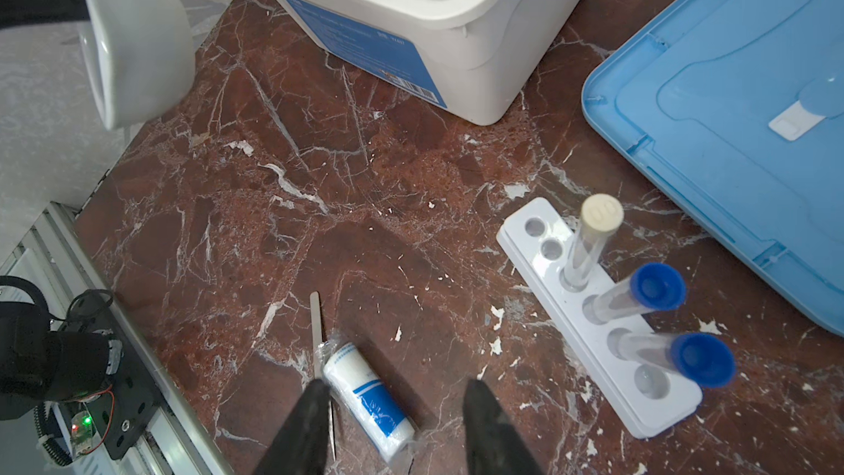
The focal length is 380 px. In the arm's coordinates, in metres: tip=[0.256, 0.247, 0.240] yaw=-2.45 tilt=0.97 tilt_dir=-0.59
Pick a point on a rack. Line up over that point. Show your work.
Rack: at (616, 382)
Going straight down, the gripper lands at: (503, 381)
Offset right in the image ~ 0.072 m
Offset up in the image ~ 0.000 m
Image right, in the arm's axes = (cos(yaw), sin(yaw)) = (cos(-2.45), sin(-2.45)) = (-0.770, -0.638)
Image up, in the arm's axes = (-sin(yaw), cos(yaw)) = (0.638, -0.770)
Move = offset right * image right + offset up * image up = 0.072 * (-0.770, -0.638) + 0.000 * (0.638, -0.770) = (-0.055, -0.046) m
Goal = tip + move = (0.256, 0.247) + (-0.055, -0.046) = (0.201, 0.201) m
Length of the move = sqrt((-0.055)**2 + (-0.046)**2) = 0.072 m
Lined up to begin with (within 0.02 m)? 0.072 >= 0.02, so no
